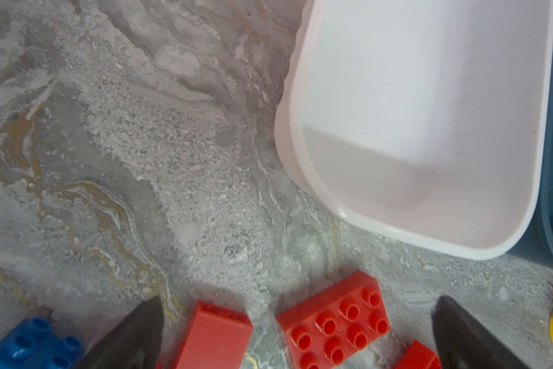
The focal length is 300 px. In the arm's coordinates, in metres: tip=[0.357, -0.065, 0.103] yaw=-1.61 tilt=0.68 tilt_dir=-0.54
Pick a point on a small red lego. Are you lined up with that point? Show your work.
Small red lego: at (330, 326)
Spot straight below the gripper: (237, 252)
Error right in the picture ≈ 0.051 m
Error up in the picture ≈ -0.040 m
Picture right, in the arm's axes = (cos(yaw), sin(yaw)) = (cos(-1.61), sin(-1.61)) = (-0.039, -0.999)
Picture up, in the arm's axes = (-sin(yaw), cos(yaw)) = (0.999, -0.039)
Move = error right × picture right + error up × picture up = 0.051 × (-0.039, -0.999) + (-0.040) × (0.999, -0.039) = (-0.042, -0.049) m
Target = tip + move = (0.357, -0.065) + (-0.042, -0.049) = (0.315, -0.114) m
Length of the move = √((-0.042)² + (-0.049)²) = 0.065 m
Lined up (within 0.02 m)? 0.065 ≥ 0.02, so no
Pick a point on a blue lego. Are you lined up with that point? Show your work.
Blue lego: at (30, 357)
Spot straight below the gripper: (237, 252)
Error right in the picture ≈ -0.088 m
Error up in the picture ≈ -0.028 m
Picture right, in the arm's axes = (cos(yaw), sin(yaw)) = (cos(-1.61), sin(-1.61)) = (-0.039, -0.999)
Picture up, in the arm's axes = (-sin(yaw), cos(yaw)) = (0.999, -0.039)
Move = error right × picture right + error up × picture up = -0.088 × (-0.039, -0.999) + (-0.028) × (0.999, -0.039) = (-0.025, 0.089) m
Target = tip + move = (0.357, -0.065) + (-0.025, 0.089) = (0.332, 0.024) m
Length of the move = √((-0.025)² + 0.089²) = 0.092 m
Lined up (within 0.02 m)? 0.092 ≥ 0.02, so no
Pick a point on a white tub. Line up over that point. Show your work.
White tub: at (410, 118)
Spot straight below the gripper: (237, 252)
Error right in the picture ≈ 0.129 m
Error up in the picture ≈ 0.082 m
Picture right, in the arm's axes = (cos(yaw), sin(yaw)) = (cos(-1.61), sin(-1.61)) = (-0.039, -0.999)
Picture up, in the arm's axes = (-sin(yaw), cos(yaw)) = (0.999, -0.039)
Move = error right × picture right + error up × picture up = 0.129 × (-0.039, -0.999) + 0.082 × (0.999, -0.039) = (0.077, -0.132) m
Target = tip + move = (0.357, -0.065) + (0.077, -0.132) = (0.434, -0.197) m
Length of the move = √(0.077² + (-0.132)²) = 0.153 m
Already lined up (within 0.02 m)? 0.153 ≥ 0.02, so no
